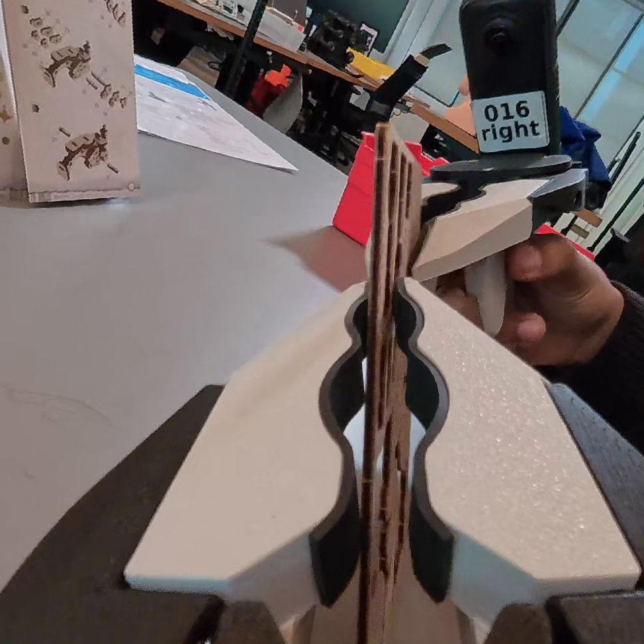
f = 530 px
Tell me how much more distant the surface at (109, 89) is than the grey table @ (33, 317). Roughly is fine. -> 11 centimetres
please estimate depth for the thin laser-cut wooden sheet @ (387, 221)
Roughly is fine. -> 12 centimetres
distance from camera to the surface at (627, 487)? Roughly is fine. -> 7 centimetres
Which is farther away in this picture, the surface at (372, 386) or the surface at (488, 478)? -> the surface at (372, 386)
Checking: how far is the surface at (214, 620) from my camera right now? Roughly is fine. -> 6 centimetres
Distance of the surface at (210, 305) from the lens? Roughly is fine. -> 35 centimetres
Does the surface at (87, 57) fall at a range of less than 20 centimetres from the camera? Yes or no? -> no
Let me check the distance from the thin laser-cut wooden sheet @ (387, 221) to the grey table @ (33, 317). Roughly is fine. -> 21 centimetres
